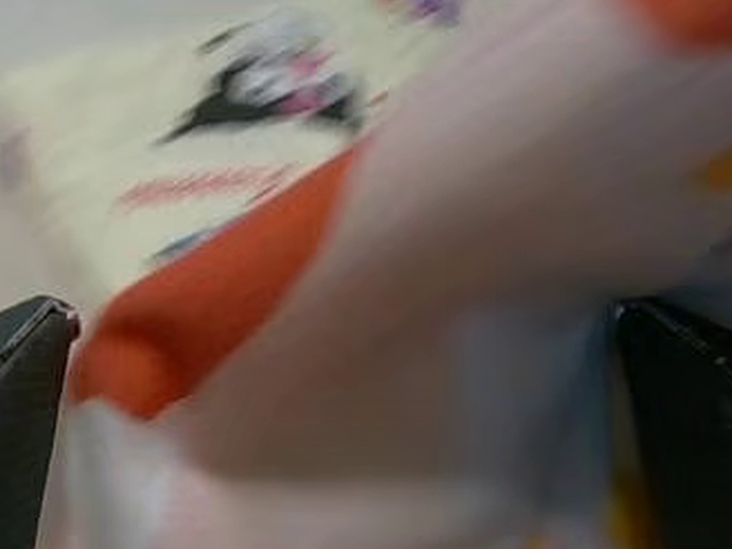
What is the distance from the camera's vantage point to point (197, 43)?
2.917 ft

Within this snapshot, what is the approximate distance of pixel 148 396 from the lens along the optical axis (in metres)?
0.09

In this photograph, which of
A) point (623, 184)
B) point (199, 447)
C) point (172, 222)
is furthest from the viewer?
point (172, 222)

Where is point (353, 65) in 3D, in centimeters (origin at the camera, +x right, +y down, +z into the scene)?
(-1.3, -20.3, 87.6)

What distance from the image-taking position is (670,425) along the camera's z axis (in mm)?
99

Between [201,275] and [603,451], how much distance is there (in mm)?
49

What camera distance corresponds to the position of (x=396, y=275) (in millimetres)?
81

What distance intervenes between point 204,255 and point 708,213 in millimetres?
48

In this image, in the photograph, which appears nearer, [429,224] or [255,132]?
[429,224]

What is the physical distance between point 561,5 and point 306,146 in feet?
2.35

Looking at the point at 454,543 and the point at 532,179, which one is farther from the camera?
the point at 454,543

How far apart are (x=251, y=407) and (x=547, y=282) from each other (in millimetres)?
32

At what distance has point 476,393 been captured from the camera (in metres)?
0.09

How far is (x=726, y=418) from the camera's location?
0.09m

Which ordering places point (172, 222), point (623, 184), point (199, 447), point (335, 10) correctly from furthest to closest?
point (335, 10)
point (172, 222)
point (199, 447)
point (623, 184)

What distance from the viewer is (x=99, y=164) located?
75.5cm

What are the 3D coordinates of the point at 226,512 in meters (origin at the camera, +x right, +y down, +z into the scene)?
(-0.015, 0.025, 0.098)

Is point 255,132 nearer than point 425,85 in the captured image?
No

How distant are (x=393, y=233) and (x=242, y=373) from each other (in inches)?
0.88

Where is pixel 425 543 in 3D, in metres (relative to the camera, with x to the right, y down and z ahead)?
(0.006, 0.029, 0.101)

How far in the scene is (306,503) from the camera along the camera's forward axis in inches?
3.92

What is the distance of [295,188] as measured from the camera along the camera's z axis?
9.1 centimetres
